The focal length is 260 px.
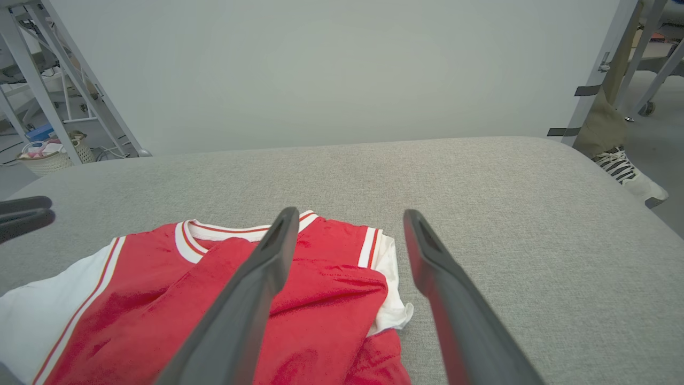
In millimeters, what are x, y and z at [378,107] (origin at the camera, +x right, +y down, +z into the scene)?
(87, -197, 614)

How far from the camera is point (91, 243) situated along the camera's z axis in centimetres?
32.6

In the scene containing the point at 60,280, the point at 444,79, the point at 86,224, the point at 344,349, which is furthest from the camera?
the point at 444,79

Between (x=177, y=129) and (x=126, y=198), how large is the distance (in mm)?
432

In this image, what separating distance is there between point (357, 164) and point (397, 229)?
0.488 feet

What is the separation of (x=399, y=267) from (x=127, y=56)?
809mm

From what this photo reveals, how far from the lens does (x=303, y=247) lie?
27.0cm

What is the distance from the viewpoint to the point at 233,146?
0.757 metres

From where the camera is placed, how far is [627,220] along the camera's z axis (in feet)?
0.947

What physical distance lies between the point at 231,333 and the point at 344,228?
0.235m

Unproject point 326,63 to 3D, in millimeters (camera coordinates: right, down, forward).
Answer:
(-32, -278, 570)

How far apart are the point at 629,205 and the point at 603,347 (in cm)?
22.3

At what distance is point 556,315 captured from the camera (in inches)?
8.37

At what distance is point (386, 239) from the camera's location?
0.272 m

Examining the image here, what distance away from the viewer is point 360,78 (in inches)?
22.84

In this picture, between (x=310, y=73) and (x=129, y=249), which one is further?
(x=310, y=73)

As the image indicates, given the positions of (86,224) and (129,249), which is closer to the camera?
(129,249)

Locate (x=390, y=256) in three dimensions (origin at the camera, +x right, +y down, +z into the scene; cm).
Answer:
(4.7, 6.1, 24.5)

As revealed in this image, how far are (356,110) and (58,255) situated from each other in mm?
575

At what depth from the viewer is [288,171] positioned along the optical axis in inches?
16.19

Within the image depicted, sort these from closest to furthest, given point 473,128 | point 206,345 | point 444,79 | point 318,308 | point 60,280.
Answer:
1. point 206,345
2. point 318,308
3. point 60,280
4. point 444,79
5. point 473,128

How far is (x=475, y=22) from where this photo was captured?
0.480 m

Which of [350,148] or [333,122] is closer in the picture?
[350,148]
